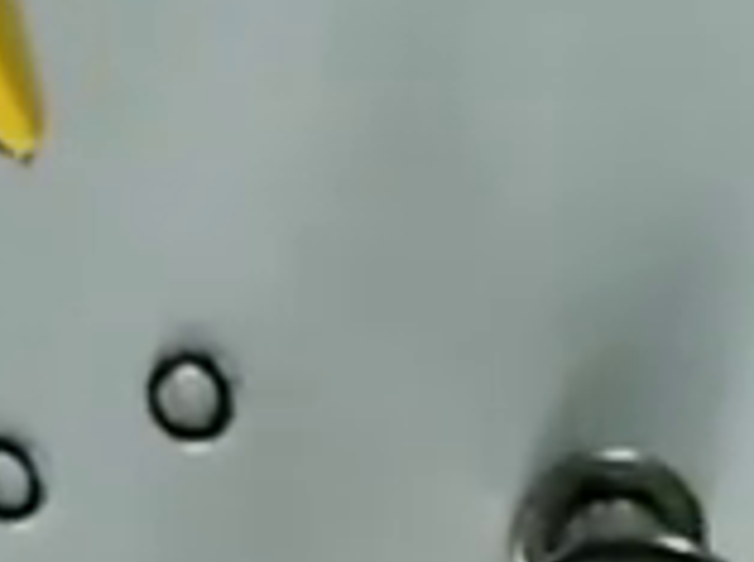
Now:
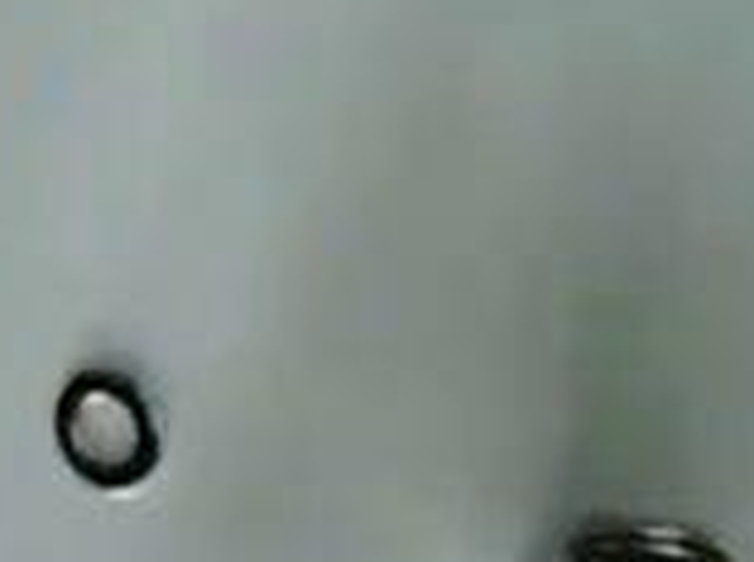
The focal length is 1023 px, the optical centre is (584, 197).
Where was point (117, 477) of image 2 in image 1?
[197, 434]
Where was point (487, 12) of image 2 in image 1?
[493, 79]
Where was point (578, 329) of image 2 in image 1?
[560, 313]
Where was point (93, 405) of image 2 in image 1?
[182, 377]
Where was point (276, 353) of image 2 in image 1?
[330, 333]
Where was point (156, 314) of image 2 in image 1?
[233, 304]
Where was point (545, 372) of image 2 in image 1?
[535, 345]
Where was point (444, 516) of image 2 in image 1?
[458, 457]
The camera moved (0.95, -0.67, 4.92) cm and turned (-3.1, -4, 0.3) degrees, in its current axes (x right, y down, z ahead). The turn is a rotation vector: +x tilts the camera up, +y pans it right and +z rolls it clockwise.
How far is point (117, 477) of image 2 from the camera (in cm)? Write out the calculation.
In image 1: (197, 434)
Lens distortion: too large to triangulate
Depth by eye ~ 13.7 cm
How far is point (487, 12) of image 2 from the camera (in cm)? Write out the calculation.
In image 1: (493, 79)
Lens distortion: small
Without the rotation = (493, 79) rotated by (3.1, 4, -0.3) degrees = (563, 23)
Shift in x = 563 - 487 = 76 px
Pixels from centre = 563 - 584 = -21 px
Depth = (focal length * move right - pixels from centre * move ahead) / shift = (1023 * 0.95 - (-21) * 4.92) / 76 = (971.85 - (-103.32)) / 76 = 1075.17 / 76 = 14.1 cm
